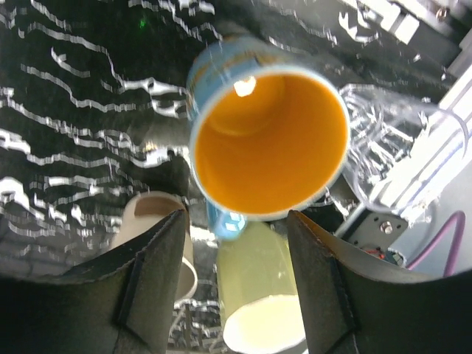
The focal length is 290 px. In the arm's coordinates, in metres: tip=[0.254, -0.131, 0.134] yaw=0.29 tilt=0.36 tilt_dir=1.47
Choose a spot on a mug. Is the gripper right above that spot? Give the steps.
Mug: pixel (268, 147)
Spot straight below the gripper: (230, 194)
Offset right in the picture: about 0.038 m
Offset up in the picture: about -0.002 m
Picture right, in the arm's axes = (cos(yaw), sin(yaw)) = (cos(0.29), sin(0.29)) = (0.958, 0.286)
Picture up, in the arm's axes = (-sin(yaw), cos(yaw)) = (-0.286, 0.958)
Move = offset right * picture right + offset up * picture up = 0.038 * (0.958, 0.286) + (-0.002) * (-0.286, 0.958) = (0.037, 0.009) m
New position = tip + move = (0.254, -0.131) + (0.037, 0.009) = (0.291, -0.122) m
Distance to move = sqrt(0.037^2 + 0.009^2) = 0.038 m
Lined up (within 0.02 m)? 0.038 >= 0.02, so no
